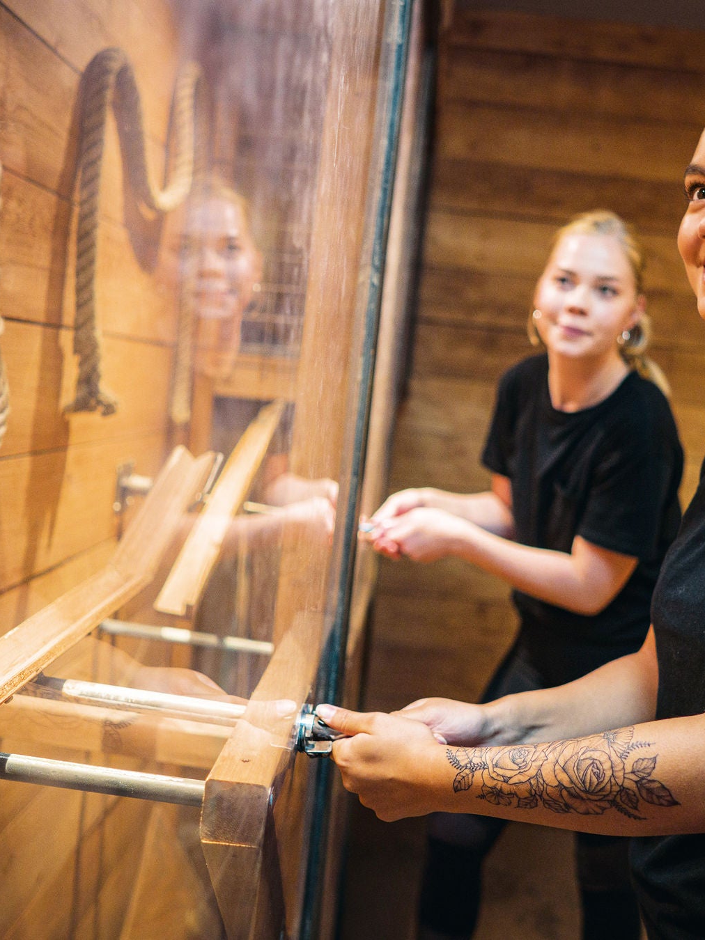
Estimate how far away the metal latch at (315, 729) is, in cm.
75.2
